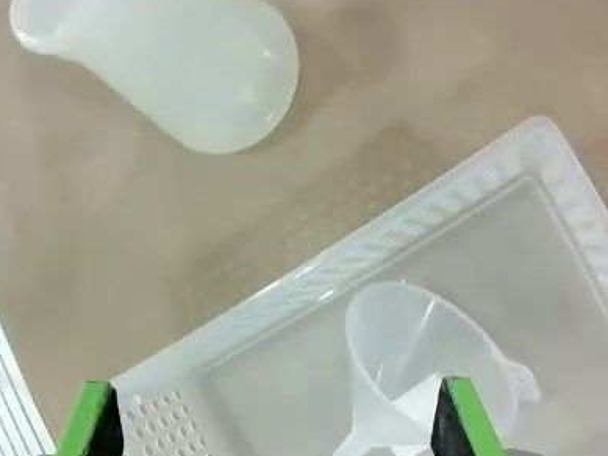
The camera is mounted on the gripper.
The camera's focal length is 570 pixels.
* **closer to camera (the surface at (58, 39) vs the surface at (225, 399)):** the surface at (58, 39)
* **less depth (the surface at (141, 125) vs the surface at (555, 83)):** the surface at (555, 83)
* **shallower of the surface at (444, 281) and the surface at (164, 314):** the surface at (444, 281)
